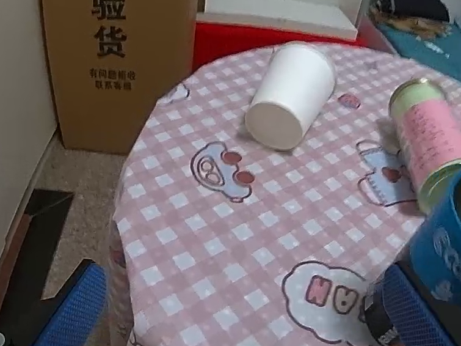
true width of the white paper cup at (x=299, y=79): 2.3 in
depth of the white paper cup at (x=299, y=79): 12.7 in
